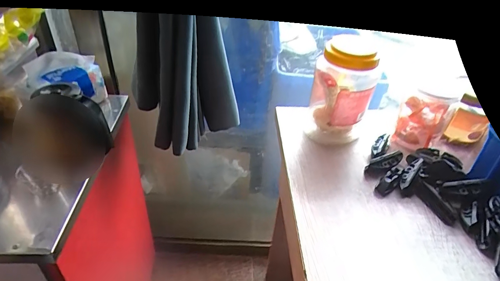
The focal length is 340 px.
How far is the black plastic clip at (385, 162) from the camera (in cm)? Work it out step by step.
Opposite edges: (363, 170), (403, 156)
Real size ≈ 6.6 cm
Size in pixels = √((403 - 363)² + (170 - 156)²) = 42 px
Depth = focal length × real size / size in pixels = 340 × 6.6 / 42 = 53.4 cm
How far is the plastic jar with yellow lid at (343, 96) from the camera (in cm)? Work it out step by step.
Opposite edges: (355, 34), (334, 144)
Real size ≈ 18.6 cm
Size in pixels = √((355 - 334)² + (144 - 34)²) = 112 px
Depth = focal length × real size / size in pixels = 340 × 18.6 / 112 = 56.5 cm
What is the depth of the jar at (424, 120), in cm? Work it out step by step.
Opposite edges: (426, 92), (408, 151)
Real size ≈ 10.6 cm
Size in pixels = √((426 - 408)² + (151 - 92)²) = 62 px
Depth = focal length × real size / size in pixels = 340 × 10.6 / 62 = 58.1 cm
